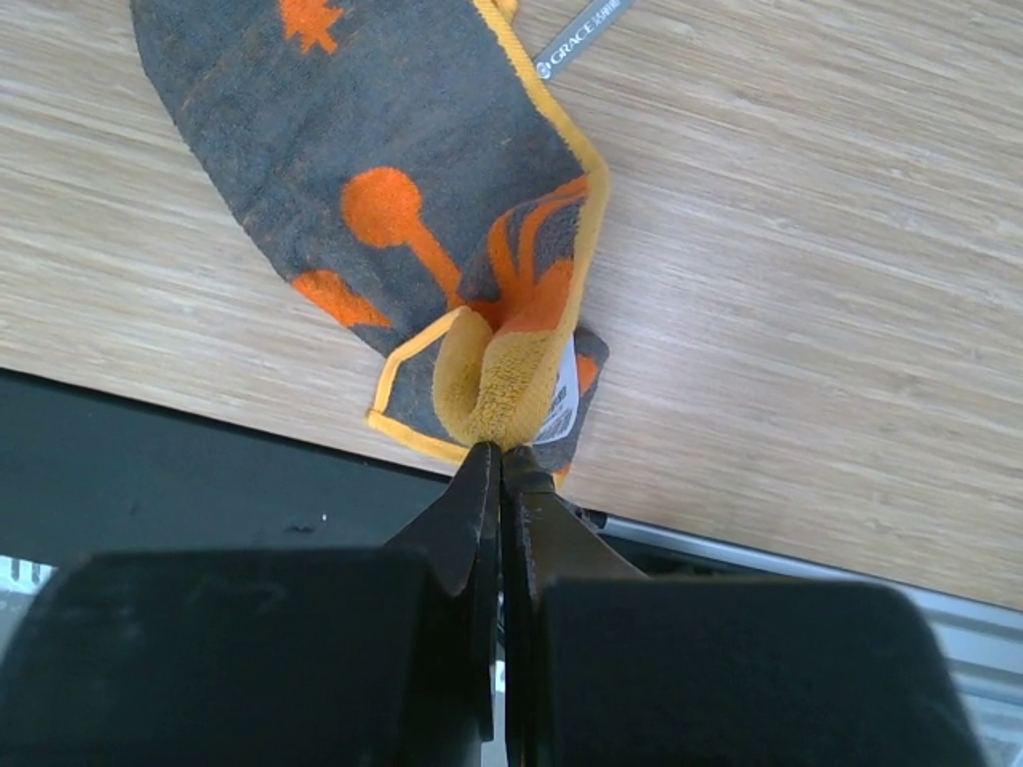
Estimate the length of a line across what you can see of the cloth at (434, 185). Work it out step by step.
Real span: about 15.7 cm
Edges: (280, 273), (564, 113)
Apparent span = sqrt((564 - 280)^2 + (273 - 113)^2) = 326 px
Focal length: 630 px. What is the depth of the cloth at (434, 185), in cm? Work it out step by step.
Distance = focal length * real span / apparent span = 630 * 15.7 / 326 = 30.3 cm
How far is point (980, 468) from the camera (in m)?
0.347
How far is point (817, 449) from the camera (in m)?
0.341
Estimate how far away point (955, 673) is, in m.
0.383
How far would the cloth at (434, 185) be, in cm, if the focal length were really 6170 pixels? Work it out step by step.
Distance = focal length * real span / apparent span = 6170 * 15.7 / 326 = 297.1 cm
